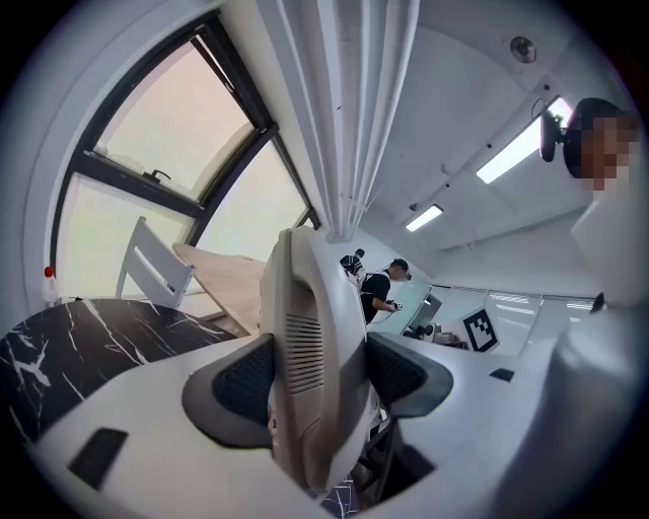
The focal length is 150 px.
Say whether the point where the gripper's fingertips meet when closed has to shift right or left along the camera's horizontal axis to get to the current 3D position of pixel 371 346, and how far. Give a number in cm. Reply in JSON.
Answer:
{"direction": "right", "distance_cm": 2.2}

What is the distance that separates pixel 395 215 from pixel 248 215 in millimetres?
3729

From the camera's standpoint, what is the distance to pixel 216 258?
0.867m

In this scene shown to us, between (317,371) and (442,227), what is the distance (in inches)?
166.79

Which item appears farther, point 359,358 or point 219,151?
point 219,151

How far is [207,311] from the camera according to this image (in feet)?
4.387

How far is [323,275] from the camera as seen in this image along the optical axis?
3.53 inches

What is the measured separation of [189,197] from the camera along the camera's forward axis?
2.744 feet

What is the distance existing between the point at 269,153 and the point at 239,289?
1244mm

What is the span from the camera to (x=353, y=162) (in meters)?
1.275

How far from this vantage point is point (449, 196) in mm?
2203

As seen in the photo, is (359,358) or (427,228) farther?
(427,228)

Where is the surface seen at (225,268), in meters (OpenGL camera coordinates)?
(-0.587, -0.053, -0.853)

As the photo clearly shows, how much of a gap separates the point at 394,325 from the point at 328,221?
3.327m

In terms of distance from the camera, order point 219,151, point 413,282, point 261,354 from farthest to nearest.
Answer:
point 413,282 → point 219,151 → point 261,354

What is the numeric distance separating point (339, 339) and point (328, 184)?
2.119m

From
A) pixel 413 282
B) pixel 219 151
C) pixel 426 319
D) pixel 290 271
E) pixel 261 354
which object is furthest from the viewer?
pixel 413 282

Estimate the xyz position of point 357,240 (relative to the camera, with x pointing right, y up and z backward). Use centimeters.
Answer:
(102.7, 53.4, -427.3)

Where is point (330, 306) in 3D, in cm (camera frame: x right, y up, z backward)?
(0.5, -2.6, -8.2)

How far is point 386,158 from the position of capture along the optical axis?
2.352 m

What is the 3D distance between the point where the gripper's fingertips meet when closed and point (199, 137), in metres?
1.237

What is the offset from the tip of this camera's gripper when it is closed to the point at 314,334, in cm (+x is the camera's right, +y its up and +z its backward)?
(-1.2, 0.4, 1.4)

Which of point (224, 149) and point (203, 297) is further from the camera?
point (203, 297)

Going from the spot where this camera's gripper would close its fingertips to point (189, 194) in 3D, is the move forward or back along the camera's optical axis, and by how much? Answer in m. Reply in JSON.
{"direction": "forward", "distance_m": 0.714}

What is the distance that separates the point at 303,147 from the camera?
110.6 centimetres

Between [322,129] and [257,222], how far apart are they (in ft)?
3.903

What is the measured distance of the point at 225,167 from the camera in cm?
91.5
